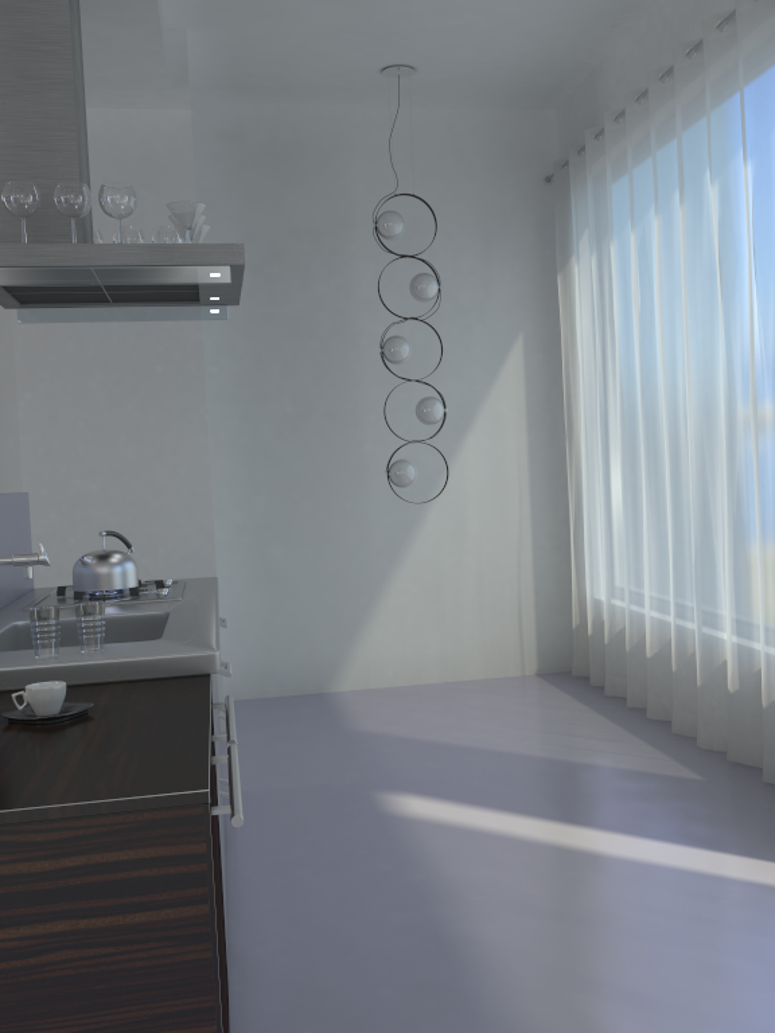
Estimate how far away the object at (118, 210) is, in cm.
401.2
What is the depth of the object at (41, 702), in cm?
242.6
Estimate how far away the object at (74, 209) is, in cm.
398.0
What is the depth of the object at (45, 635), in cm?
288.3
